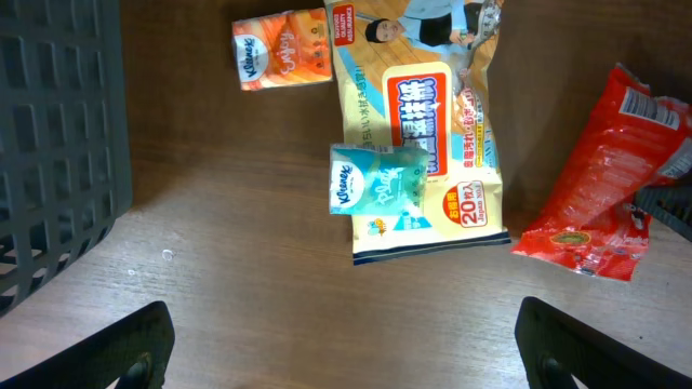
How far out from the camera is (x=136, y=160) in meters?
0.332

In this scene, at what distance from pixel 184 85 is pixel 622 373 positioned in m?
0.340

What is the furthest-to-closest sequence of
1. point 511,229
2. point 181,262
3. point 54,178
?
1. point 181,262
2. point 511,229
3. point 54,178

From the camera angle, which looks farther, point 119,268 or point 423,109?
point 119,268

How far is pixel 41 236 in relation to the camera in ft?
0.735

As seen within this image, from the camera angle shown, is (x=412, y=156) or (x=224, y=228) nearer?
(x=412, y=156)

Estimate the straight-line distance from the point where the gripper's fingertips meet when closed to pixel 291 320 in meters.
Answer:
0.297

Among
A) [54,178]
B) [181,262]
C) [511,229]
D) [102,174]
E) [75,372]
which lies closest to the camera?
[75,372]

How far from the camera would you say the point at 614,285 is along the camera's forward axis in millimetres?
333

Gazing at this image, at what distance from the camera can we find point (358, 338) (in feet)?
1.214

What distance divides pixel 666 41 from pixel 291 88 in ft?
0.993

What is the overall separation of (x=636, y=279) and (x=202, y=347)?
0.448m

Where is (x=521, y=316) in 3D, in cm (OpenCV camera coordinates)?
(4.8, 3.3, 9.5)

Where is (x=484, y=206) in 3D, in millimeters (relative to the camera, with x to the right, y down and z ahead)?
(116, 10, 294)

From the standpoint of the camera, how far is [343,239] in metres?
0.340

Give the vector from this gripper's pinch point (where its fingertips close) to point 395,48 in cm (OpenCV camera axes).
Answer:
(3.6, -14.1, 15.9)

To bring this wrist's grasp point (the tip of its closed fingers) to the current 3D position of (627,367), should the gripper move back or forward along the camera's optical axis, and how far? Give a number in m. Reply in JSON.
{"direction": "back", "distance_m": 0.035}

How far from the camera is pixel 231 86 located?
0.308 meters

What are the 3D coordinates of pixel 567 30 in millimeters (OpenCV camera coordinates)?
(176, -131, 277)

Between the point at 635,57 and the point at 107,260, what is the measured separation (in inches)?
20.58

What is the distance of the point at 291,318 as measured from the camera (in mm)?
369

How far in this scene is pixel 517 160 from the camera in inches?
12.10

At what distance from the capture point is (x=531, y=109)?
29.5cm

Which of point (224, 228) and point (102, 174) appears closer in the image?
point (102, 174)

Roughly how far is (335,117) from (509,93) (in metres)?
0.148

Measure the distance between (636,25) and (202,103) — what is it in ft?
1.188

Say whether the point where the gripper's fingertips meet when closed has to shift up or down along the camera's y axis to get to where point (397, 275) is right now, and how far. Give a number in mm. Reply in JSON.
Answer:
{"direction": "down", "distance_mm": 45}
